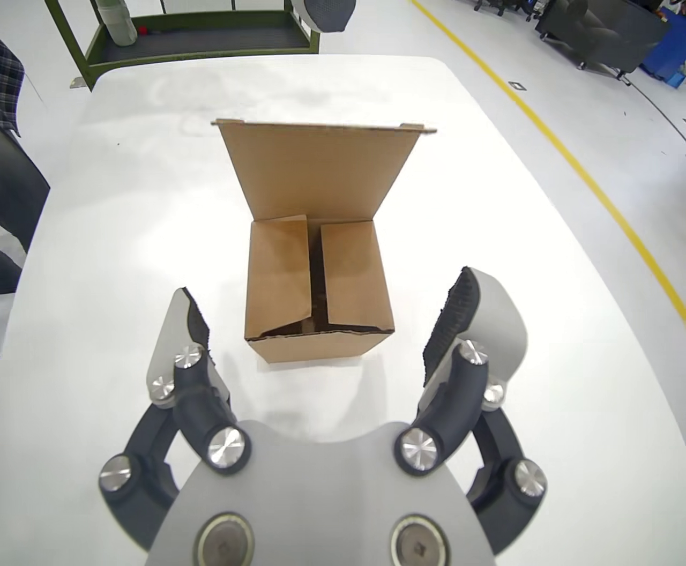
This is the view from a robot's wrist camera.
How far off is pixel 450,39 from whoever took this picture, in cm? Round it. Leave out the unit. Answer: 241
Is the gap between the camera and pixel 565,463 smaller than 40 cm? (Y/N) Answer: Y
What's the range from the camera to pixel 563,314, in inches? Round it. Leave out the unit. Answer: 10
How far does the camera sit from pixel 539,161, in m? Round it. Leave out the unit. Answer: 1.63
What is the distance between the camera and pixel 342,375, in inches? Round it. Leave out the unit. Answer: 8
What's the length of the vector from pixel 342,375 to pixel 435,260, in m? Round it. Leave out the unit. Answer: 0.15
